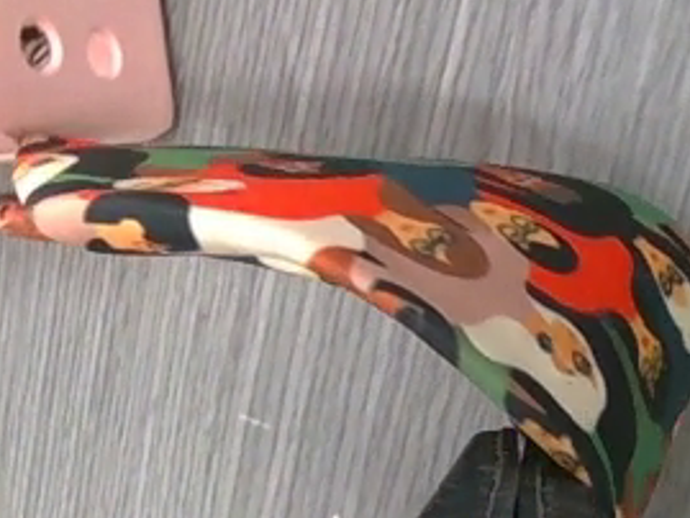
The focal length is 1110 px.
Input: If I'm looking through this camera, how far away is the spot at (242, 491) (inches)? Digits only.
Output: 9.3
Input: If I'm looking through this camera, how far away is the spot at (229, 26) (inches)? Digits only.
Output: 8.9
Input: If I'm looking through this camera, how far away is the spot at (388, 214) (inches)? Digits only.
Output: 5.2
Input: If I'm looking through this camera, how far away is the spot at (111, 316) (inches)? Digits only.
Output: 9.9
